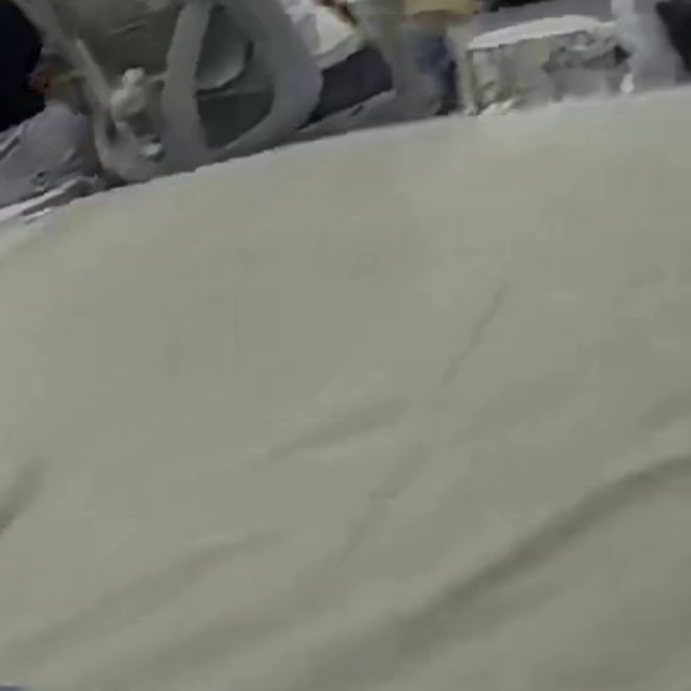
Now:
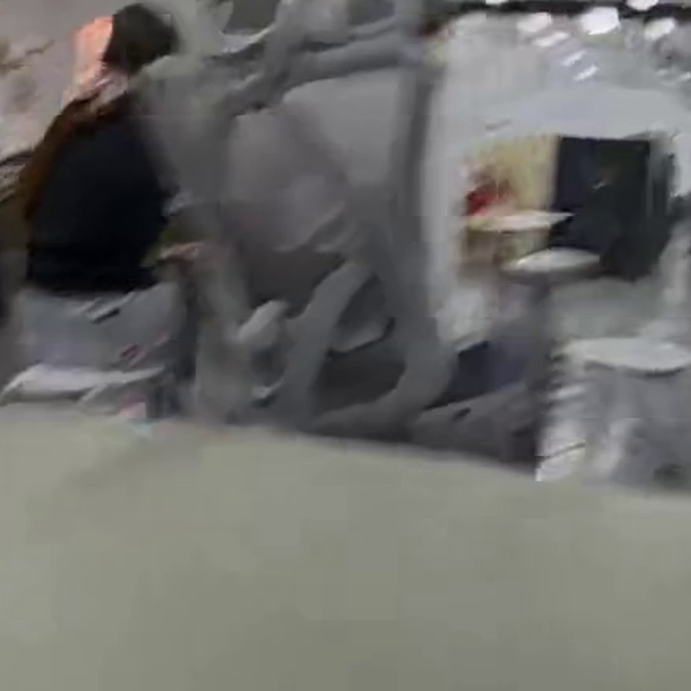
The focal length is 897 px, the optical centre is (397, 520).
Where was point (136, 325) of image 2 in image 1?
[39, 149]
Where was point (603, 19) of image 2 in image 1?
out of view
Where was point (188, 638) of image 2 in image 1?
[66, 327]
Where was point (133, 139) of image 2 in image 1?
out of view
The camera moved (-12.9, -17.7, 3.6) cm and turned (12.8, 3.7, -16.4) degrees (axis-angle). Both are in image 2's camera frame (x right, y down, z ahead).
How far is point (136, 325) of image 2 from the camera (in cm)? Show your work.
Same point in image 1: (39, 149)
Lens distortion: too large to triangulate
Estimated depth ≈ 167.5 cm
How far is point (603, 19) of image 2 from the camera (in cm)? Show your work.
Same point in image 1: out of view, so can't triangulate
Estimated depth ≈ 648.7 cm
